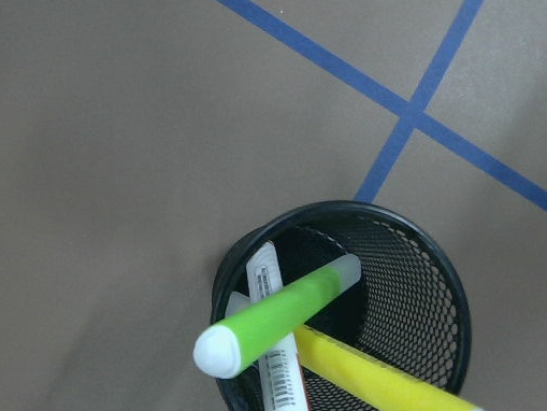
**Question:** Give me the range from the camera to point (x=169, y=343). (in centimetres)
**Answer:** 25.2

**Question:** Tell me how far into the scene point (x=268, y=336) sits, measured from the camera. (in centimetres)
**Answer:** 16.3

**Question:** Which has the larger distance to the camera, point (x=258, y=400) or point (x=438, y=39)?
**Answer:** point (x=438, y=39)

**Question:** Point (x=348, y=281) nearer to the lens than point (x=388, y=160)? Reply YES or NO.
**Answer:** YES

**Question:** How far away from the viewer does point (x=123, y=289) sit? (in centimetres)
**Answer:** 25.0

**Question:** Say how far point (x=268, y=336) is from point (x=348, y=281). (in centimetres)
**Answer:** 7.7

